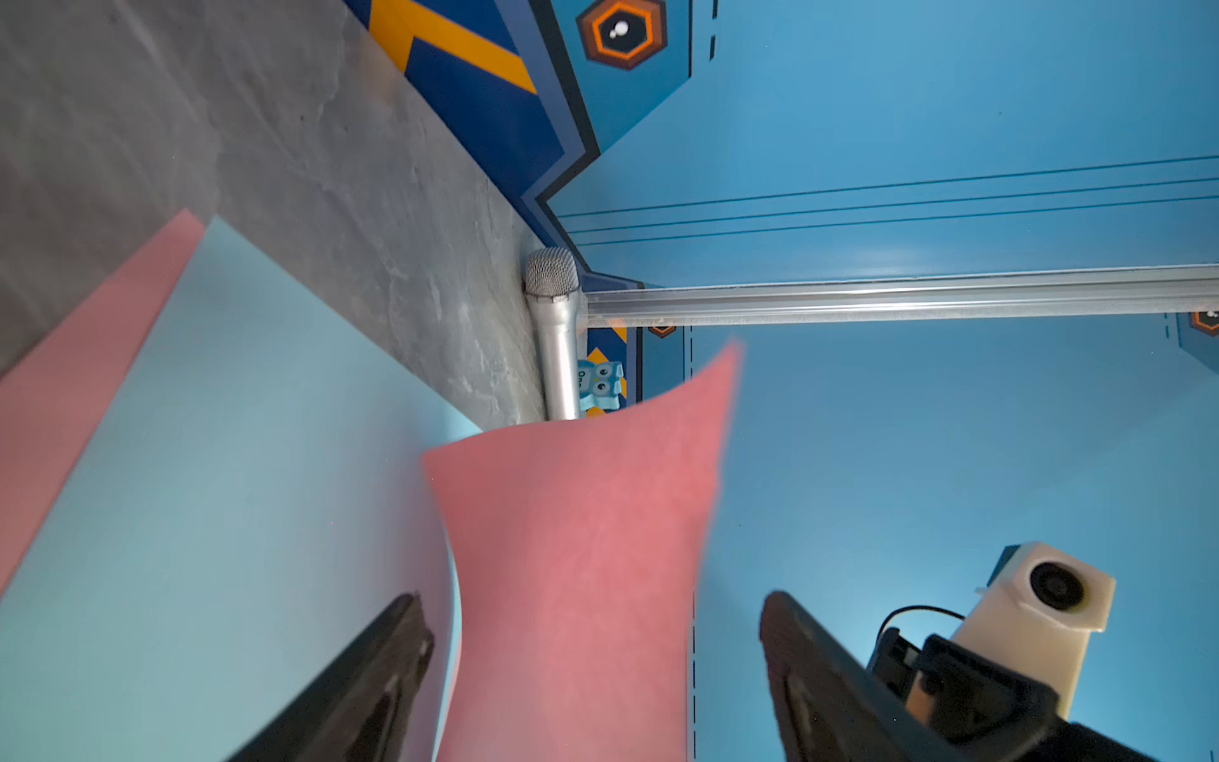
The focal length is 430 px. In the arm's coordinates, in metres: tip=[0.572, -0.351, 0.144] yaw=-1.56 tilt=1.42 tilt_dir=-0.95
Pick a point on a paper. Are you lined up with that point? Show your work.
Paper: at (243, 522)
Spot straight below the gripper: (170, 584)
Offset right in the image ≈ 0.019 m
Offset up in the image ≈ 0.012 m
Image right, in the arm's axes = (cos(yaw), sin(yaw)) = (cos(-1.56), sin(-1.56)) = (0.011, -1.000)
Image up, in the arm's axes = (-sin(yaw), cos(yaw)) = (1.000, 0.011)
Move = offset right * image right + offset up * image up = 0.019 * (0.011, -1.000) + 0.012 * (1.000, 0.011) = (0.012, -0.019) m
Target = tip + move = (0.572, -0.351) + (0.012, -0.019) = (0.584, -0.370) m
Distance to move = sqrt(0.012^2 + (-0.019)^2) = 0.022 m
Lined up (within 0.02 m)? 0.022 >= 0.02, so no
